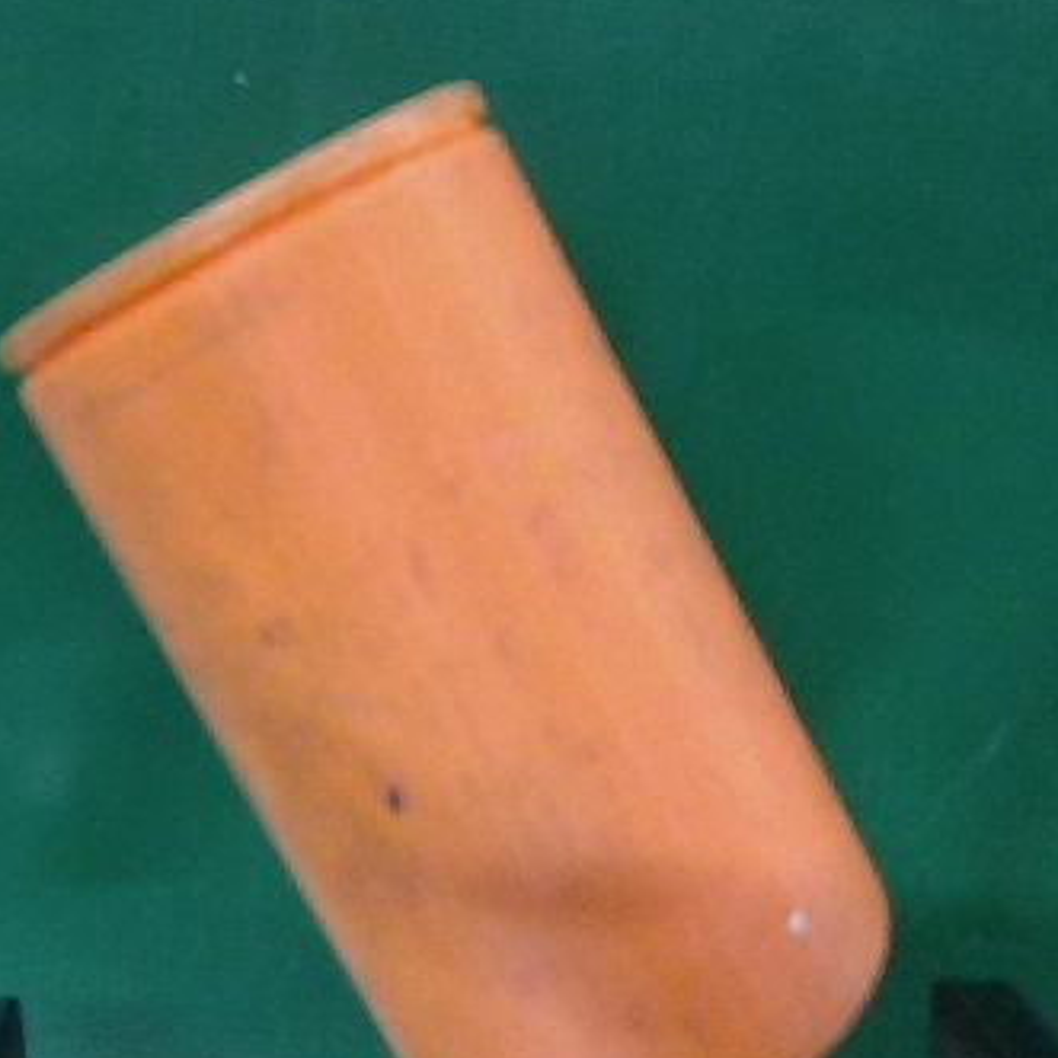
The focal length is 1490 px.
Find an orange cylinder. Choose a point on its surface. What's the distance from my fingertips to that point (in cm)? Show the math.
Where the fingertips would meet: pixel (467, 1024), depth ≈ 16.0 cm
Orange cylinder: pixel (340, 423), depth ≈ 12.1 cm
Forward = object depth - fingertip depth = 12.1 - 16.0 = -3.9 cm
Right of the fingertips ≈ -1.3 cm
Down from the fingertips ≈ -6.3 cm
Straight-line distance = √(forward² + right² + down²) = √((-3.9)² + (-1.3)² + (-6.3)²) = 7.5 cm
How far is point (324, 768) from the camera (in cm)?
12.9
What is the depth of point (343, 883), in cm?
13.3
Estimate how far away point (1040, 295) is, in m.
0.14
